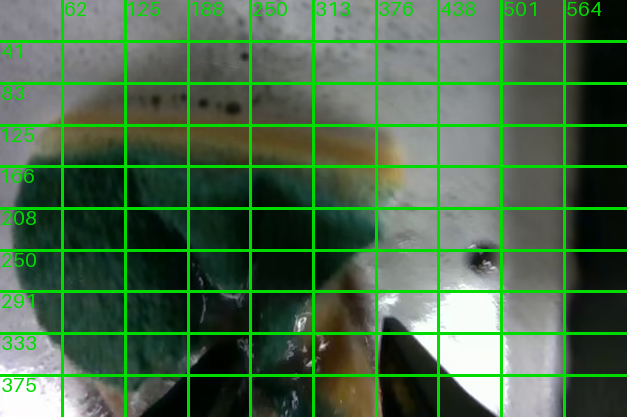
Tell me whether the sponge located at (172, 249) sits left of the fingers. Yep.
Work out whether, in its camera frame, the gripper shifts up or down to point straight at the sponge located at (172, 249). up
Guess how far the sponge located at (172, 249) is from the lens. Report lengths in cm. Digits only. 7.9
